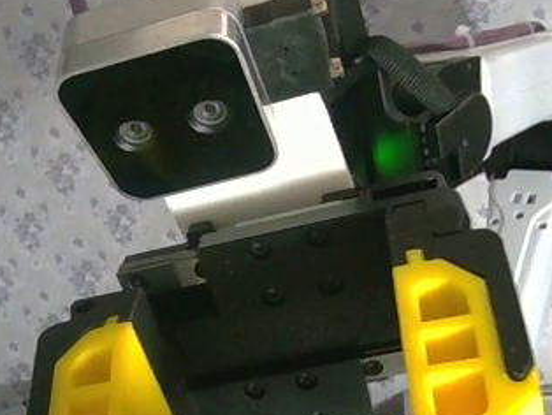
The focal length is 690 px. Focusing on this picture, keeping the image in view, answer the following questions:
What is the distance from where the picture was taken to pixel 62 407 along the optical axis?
6.05 inches

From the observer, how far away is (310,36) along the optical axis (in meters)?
0.157

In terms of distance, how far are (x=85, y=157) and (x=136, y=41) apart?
26.36 inches

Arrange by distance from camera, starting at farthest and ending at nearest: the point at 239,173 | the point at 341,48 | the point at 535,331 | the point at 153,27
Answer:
the point at 535,331, the point at 341,48, the point at 239,173, the point at 153,27

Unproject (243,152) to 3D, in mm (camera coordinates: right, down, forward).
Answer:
(-8, -13, 164)

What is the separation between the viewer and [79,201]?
80.2 cm

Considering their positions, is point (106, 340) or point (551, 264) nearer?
point (106, 340)

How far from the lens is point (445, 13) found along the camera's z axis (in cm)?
69.2

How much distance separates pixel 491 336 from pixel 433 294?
17 millimetres

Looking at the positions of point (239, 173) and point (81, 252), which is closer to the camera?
point (239, 173)

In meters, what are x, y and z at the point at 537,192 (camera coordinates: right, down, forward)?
(0.182, -0.010, 0.481)

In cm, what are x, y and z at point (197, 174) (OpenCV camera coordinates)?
(-1.9, -0.8, 16.8)

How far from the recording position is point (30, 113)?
78.5 centimetres

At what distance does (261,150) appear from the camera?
0.541ft

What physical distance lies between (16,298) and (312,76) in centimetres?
77.2

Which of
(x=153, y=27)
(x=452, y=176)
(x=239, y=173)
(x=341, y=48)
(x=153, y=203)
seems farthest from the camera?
(x=153, y=203)

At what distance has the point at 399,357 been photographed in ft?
0.637

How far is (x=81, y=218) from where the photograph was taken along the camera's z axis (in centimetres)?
80.8

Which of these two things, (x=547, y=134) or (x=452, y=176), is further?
(x=547, y=134)

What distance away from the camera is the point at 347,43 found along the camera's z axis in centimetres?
27.2

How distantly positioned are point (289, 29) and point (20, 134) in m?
0.704

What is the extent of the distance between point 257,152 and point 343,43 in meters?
0.120

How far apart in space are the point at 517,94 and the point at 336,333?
0.898 feet
